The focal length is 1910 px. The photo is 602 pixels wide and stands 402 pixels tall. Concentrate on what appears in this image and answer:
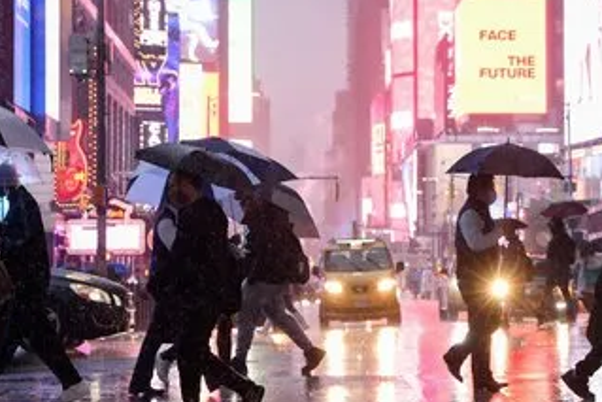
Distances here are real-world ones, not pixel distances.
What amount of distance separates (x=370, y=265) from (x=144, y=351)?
1016 inches

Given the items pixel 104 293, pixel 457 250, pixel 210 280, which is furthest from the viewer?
pixel 104 293

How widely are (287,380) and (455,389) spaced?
6.88 feet

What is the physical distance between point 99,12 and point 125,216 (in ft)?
81.0

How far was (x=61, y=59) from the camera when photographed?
67530 millimetres

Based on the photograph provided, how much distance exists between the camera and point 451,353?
50.2 ft

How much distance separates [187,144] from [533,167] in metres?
3.63

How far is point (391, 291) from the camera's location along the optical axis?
130 feet

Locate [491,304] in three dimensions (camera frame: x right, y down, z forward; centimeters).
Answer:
(148, 80, 1472)

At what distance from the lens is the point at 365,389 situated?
15597 mm

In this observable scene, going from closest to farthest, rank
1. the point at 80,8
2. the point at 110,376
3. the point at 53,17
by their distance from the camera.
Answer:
the point at 110,376 < the point at 53,17 < the point at 80,8

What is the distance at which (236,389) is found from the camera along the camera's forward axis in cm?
1236

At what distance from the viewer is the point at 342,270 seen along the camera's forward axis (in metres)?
40.2

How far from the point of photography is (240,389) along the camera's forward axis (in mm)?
12330

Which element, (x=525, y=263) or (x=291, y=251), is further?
(x=525, y=263)

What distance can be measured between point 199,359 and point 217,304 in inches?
15.0

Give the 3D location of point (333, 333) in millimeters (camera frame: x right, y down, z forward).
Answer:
(544, 2240, 32320)

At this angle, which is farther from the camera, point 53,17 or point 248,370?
point 53,17

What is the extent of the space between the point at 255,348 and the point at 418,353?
115 inches

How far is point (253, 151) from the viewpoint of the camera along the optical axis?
763 inches

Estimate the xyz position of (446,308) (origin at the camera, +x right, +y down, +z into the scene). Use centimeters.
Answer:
(330, 244, 4320)

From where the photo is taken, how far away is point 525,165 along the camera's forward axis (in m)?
17.2

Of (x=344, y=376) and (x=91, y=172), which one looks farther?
(x=91, y=172)
